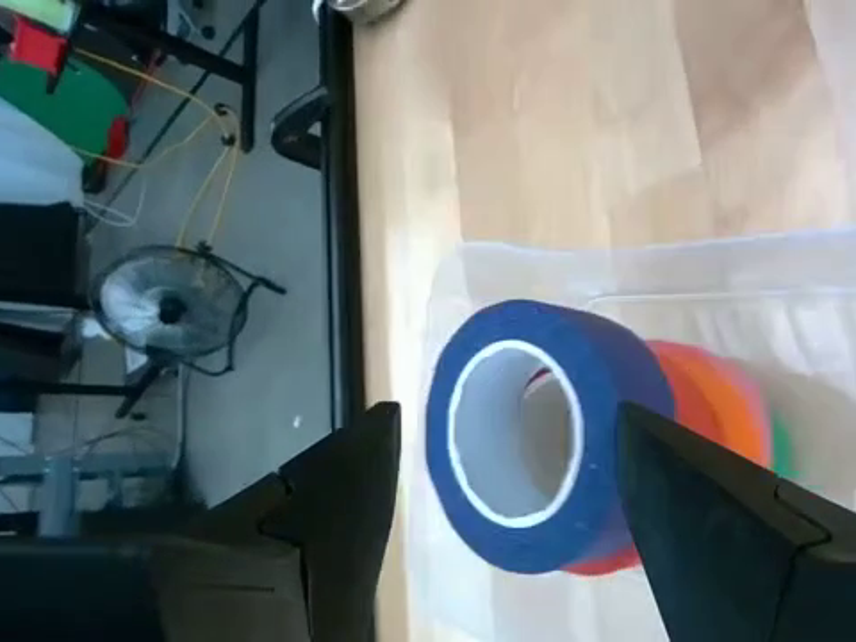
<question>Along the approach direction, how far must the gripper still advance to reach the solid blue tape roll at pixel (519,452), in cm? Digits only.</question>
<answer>2.9</answer>
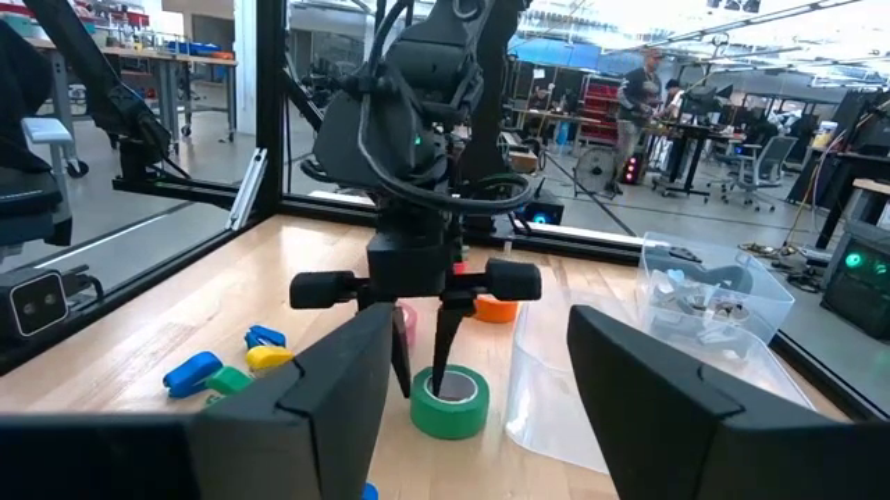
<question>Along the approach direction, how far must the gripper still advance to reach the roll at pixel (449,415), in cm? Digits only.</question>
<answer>17.0</answer>
